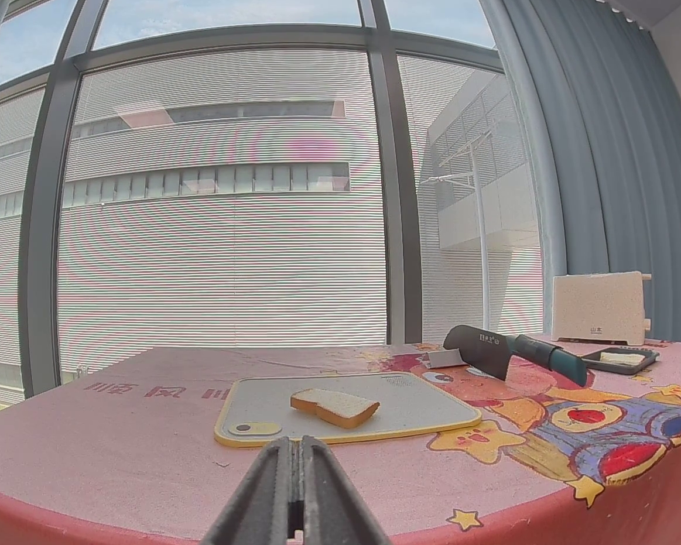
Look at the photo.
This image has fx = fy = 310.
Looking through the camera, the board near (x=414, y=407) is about 315 millimeters away.
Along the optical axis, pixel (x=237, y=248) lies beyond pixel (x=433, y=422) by 797 millimeters.
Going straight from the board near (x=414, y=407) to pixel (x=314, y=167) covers 996 millimeters.
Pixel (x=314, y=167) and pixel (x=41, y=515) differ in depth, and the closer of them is pixel (x=41, y=515).
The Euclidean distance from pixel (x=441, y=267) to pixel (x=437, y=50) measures 1000 millimeters.
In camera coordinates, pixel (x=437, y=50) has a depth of 1232 millimeters.
